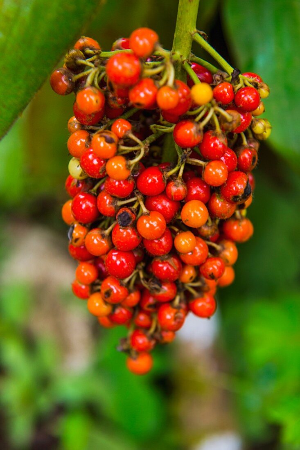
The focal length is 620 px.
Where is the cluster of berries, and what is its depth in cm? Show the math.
Pixel: (150, 198)
Edges: (147, 371), (155, 34)
Span in pixels = √((155 - 147)² + (371 - 34)²) = 337 px
Real span ≈ 8.5 cm
Distance = focal length · real span / span in pixels = 620 · 8.5 / 337 = 15.6 cm
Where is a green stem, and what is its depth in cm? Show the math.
Pixel: (213, 52)
Edges: (193, 32), (232, 72)
Span in pixels = √((232 - 193)² + (72 - 32)²) = 56 px
Real span ≈ 1.3 cm
Distance = focal length · real span / span in pixels = 620 · 1.3 / 56 = 14.4 cm
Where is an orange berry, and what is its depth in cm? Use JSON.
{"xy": [195, 214], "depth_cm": 15.4}
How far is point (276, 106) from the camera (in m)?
0.20
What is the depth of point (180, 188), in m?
0.15
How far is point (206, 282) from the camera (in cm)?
17.5
